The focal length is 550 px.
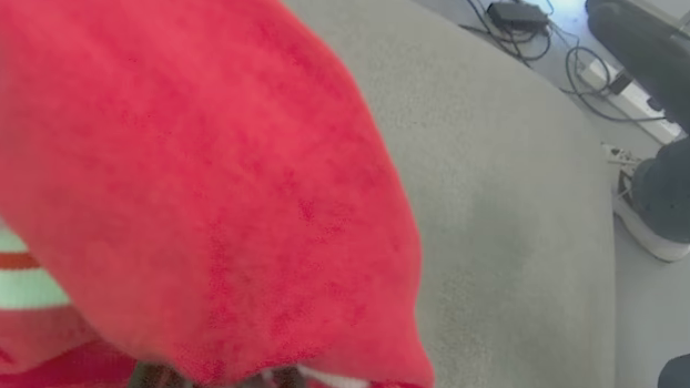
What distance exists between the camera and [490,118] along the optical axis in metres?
0.457

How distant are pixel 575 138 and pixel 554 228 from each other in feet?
0.376

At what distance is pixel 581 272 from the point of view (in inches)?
15.61

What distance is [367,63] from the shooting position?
0.440 metres

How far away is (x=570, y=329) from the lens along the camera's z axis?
0.360m

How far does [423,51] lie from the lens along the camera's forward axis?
0.484 m

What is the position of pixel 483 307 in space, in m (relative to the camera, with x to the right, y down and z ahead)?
(0.078, 0.067, 0.335)

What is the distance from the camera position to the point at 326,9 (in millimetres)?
471

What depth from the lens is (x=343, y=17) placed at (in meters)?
0.473

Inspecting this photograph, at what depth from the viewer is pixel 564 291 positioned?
37.7 cm

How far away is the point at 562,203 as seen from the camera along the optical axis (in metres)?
0.429

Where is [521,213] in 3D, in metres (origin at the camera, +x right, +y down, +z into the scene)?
(0.117, 0.014, 0.401)

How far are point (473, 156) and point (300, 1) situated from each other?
192 millimetres

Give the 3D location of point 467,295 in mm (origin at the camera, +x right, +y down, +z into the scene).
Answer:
(70, 60, 335)
